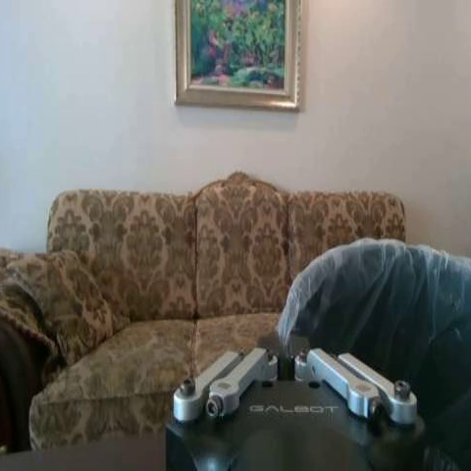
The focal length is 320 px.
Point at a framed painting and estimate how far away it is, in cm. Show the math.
Pixel: (235, 52)
Edge pixels: (176, 55), (302, 55)
Apparent size = 302 − 176 = 126 px
True size ≈ 80.3 cm
Distance = focal length × true size / apparent size = 320 × 80.3 / 126 = 203.9 cm
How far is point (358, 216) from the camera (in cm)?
190.9
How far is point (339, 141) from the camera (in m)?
2.193
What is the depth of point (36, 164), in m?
1.854
